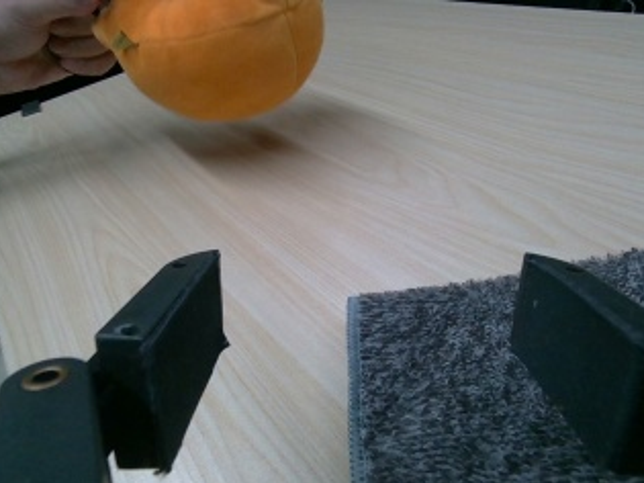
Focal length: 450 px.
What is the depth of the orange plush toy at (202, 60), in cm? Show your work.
Actual span ~ 12.7 cm
Edges: (119, 60), (315, 60)
Span in the image = 315 - 119 = 196 px
Depth = focal length * actual span / span in the image = 450 * 12.7 / 196 = 29.2 cm
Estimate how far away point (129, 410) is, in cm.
6.7
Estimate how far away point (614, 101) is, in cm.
31.6
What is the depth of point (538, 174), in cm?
26.3
